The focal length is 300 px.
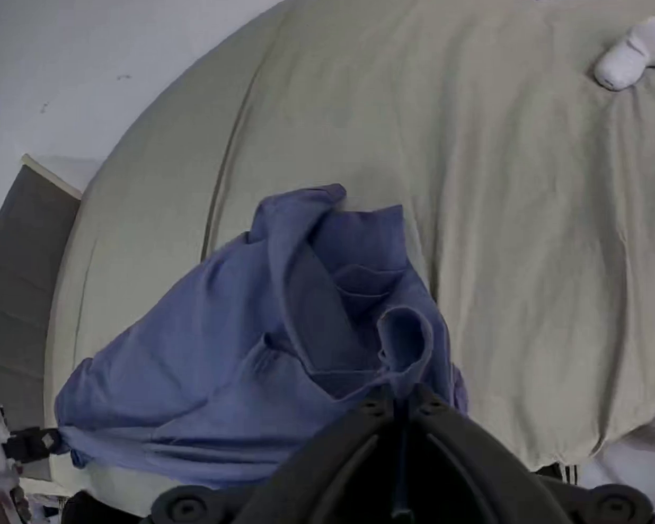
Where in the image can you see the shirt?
(232, 353)

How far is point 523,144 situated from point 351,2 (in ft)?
1.695

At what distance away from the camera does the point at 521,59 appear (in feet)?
0.680

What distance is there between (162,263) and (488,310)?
0.361 metres

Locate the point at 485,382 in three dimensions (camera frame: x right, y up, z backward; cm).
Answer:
(8.3, -6.7, -13.9)

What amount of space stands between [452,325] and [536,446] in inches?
3.42

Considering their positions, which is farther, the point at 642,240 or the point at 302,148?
the point at 302,148

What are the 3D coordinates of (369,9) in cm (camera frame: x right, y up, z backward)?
(4.4, 43.3, -39.7)

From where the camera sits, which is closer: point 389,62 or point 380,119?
point 380,119

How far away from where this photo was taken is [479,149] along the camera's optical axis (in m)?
0.193

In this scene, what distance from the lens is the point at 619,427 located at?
0.300 ft

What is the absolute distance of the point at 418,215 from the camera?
0.197 m

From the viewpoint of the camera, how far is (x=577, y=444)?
101 millimetres

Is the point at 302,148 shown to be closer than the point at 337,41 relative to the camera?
Yes

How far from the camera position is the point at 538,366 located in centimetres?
12.7

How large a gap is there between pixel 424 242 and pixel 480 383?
9.5 cm

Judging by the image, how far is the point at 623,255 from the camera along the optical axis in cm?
11.5

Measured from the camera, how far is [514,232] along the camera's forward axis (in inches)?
6.25
